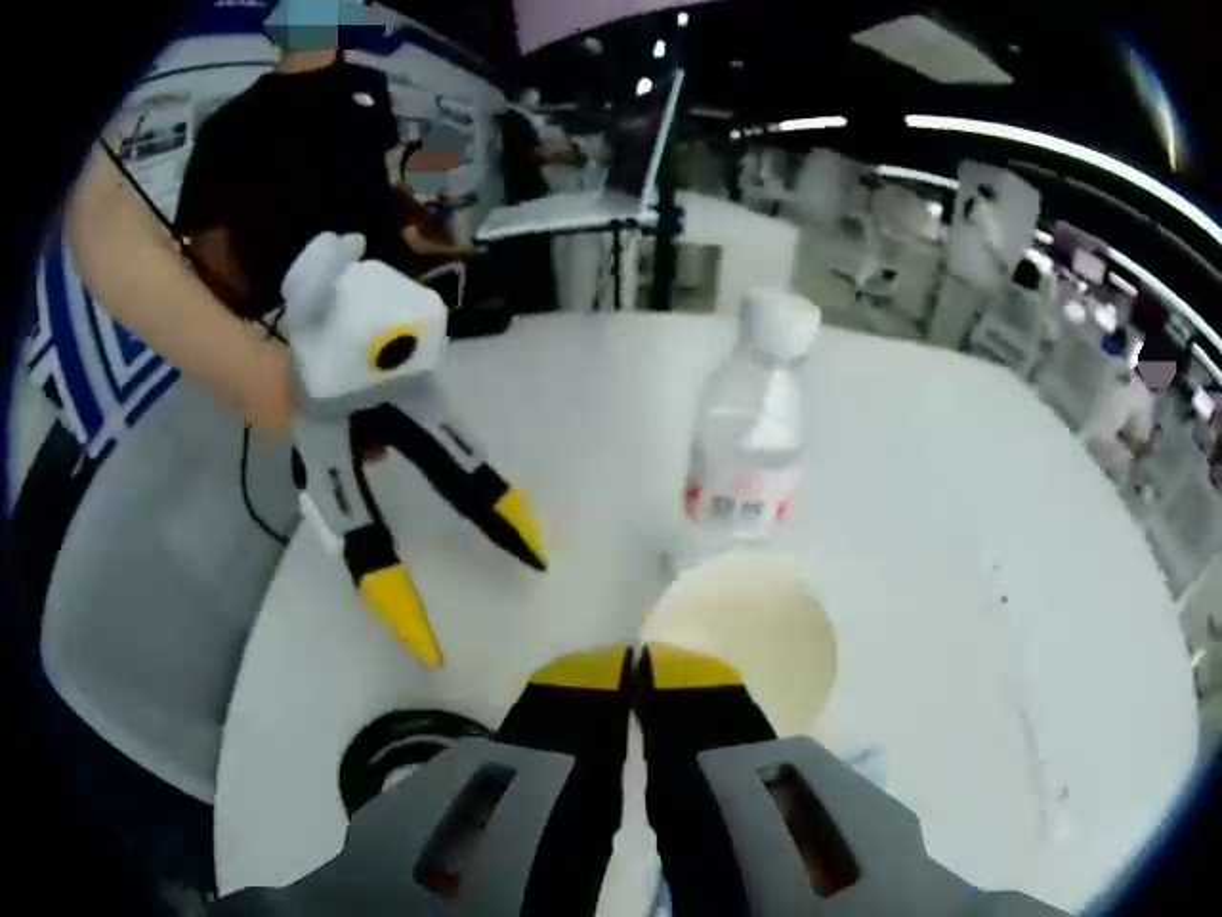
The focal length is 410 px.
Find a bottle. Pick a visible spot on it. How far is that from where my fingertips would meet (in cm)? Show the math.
Where the fingertips would meet: at (663, 630), depth ≈ 12.8 cm
Bottle: at (739, 488), depth ≈ 17.3 cm
Ahead = object depth - fingertip depth = 17.3 - 12.8 = 4.5 cm
Right of the fingertips ≈ 3.7 cm
Down from the fingertips ≈ -4.6 cm
Total distance = sqrt(ahead^2 + right^2 + down^2) = sqrt(4.5^2 + 3.7^2 + (-4.6)^2) = 7.4 cm
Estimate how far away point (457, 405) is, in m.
0.387
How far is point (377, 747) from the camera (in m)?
0.141
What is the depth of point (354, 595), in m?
0.220
